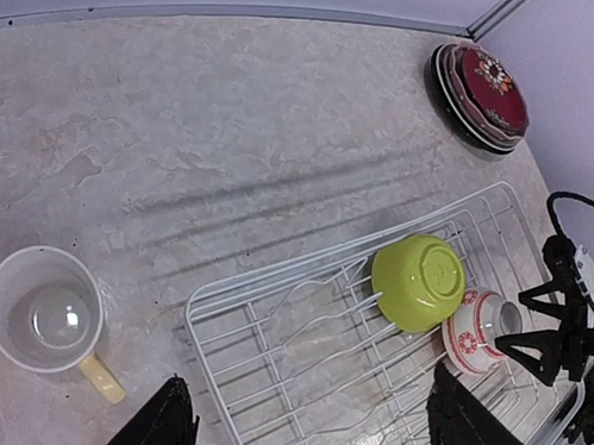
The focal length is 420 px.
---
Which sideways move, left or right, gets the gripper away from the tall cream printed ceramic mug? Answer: right
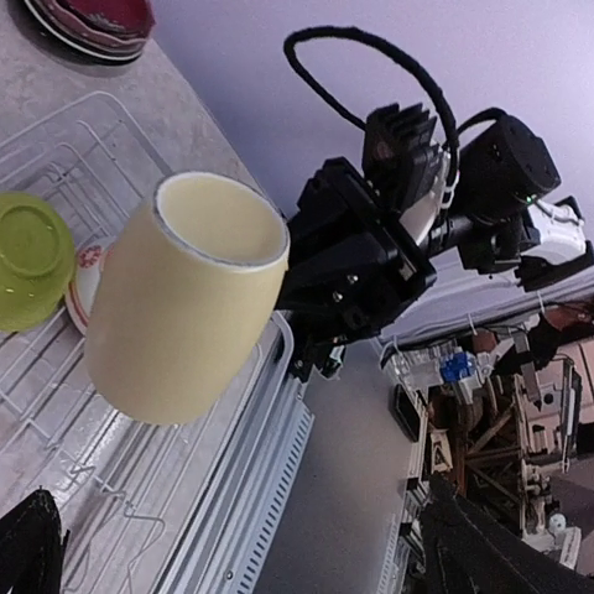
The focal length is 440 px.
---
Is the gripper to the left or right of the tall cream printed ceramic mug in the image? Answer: right
